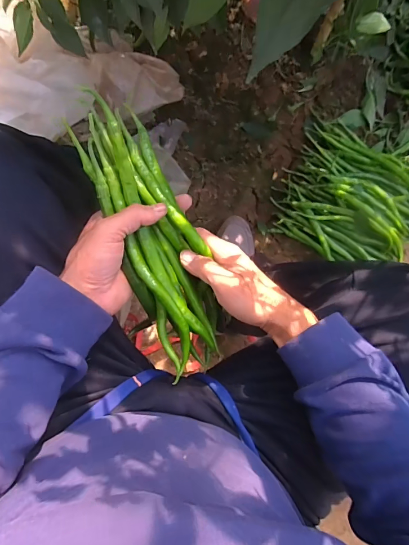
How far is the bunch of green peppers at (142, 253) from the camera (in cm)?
36.9
